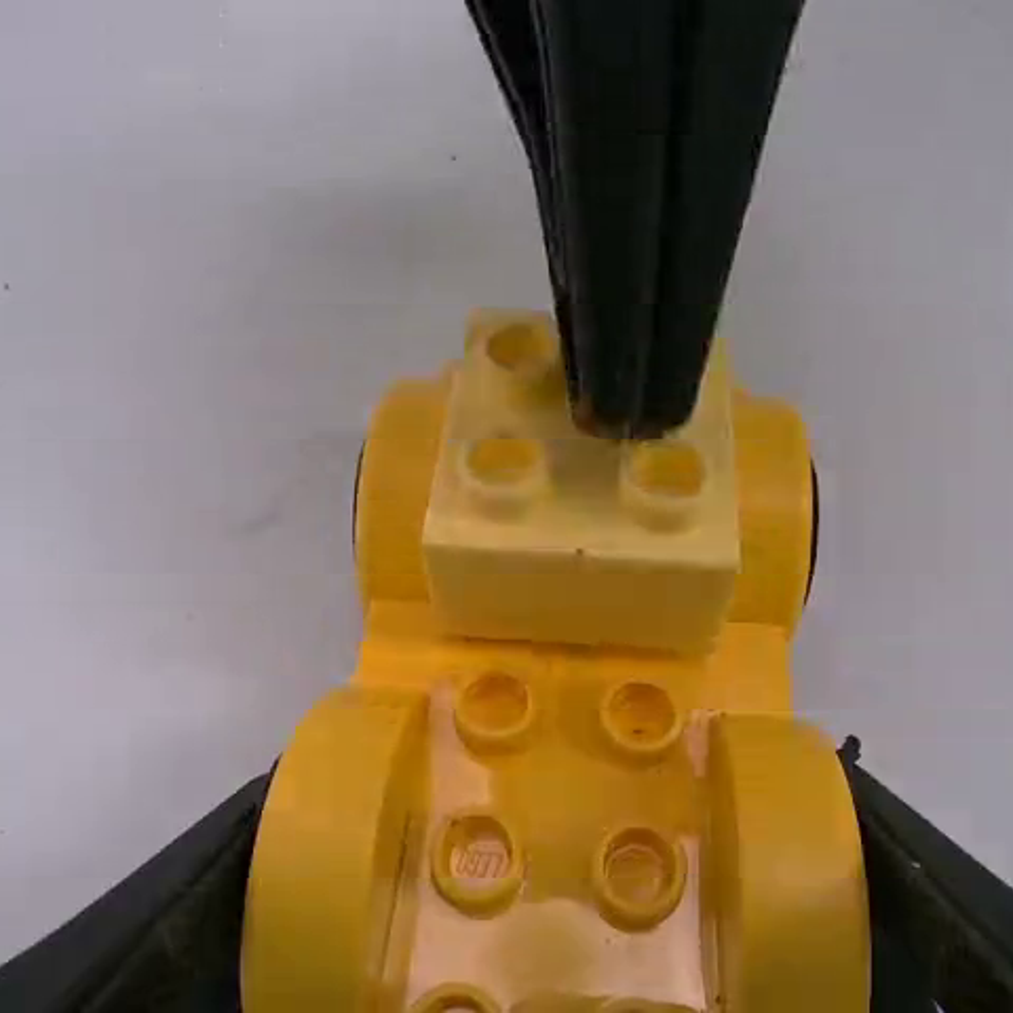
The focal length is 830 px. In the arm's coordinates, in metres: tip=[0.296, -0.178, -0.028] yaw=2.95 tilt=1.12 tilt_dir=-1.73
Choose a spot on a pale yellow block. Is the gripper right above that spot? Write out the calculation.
Pale yellow block: at (579, 589)
Spot straight below the gripper: (554, 813)
Offset right in the picture ≈ 0.004 m
Offset up in the picture ≈ 0.017 m
Picture right, in the arm's axes = (cos(yaw), sin(yaw)) = (cos(2.95), sin(2.95)) = (-0.982, 0.190)
Picture up, in the arm's axes = (-sin(yaw), cos(yaw)) = (-0.190, -0.982)
Move = offset right * picture right + offset up * picture up = 0.004 * (-0.982, 0.190) + 0.017 * (-0.190, -0.982) = (-0.007, -0.016) m
Goal = tip + move = (0.296, -0.178) + (-0.007, -0.016) = (0.289, -0.194) m
Length of the move = sqrt((-0.007)^2 + (-0.016)^2) = 0.017 m
Lined up (within 0.02 m)? 0.017 < 0.02, so yes
